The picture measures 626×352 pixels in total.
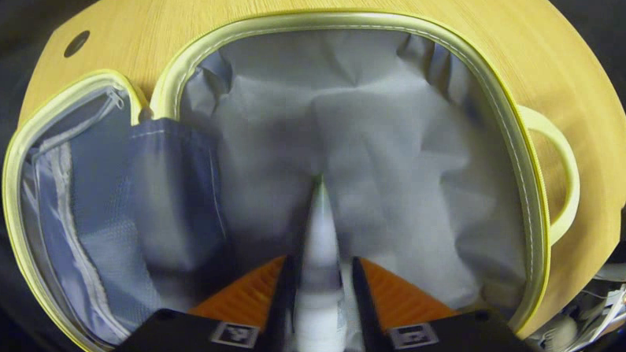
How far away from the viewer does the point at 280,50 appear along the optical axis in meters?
0.161

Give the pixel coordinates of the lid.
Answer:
(87, 221)

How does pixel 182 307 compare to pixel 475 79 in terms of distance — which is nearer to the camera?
pixel 182 307

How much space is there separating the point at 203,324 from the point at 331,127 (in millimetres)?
167

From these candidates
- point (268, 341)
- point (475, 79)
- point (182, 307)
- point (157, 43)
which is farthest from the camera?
point (157, 43)

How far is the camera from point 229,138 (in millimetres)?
180

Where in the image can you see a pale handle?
(572, 181)

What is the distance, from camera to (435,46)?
148mm

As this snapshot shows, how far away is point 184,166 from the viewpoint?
0.430ft

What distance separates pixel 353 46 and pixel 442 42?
6.8cm

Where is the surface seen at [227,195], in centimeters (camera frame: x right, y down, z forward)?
(-6.2, 1.7, 17.6)

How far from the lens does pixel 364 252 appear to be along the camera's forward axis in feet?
0.577

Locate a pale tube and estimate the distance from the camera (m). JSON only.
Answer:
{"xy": [319, 276], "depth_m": 0.128}

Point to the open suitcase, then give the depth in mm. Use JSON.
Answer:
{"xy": [363, 126], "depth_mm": 189}

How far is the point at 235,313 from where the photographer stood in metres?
0.082

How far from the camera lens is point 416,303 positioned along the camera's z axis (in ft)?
0.289

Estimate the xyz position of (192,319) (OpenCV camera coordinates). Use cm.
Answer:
(-4.3, 5.9, 6.9)

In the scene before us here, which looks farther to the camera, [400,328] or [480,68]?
[480,68]

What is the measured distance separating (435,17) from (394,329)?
0.345 m

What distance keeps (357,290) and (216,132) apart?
5.93 inches

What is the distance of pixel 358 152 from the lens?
18.8 centimetres
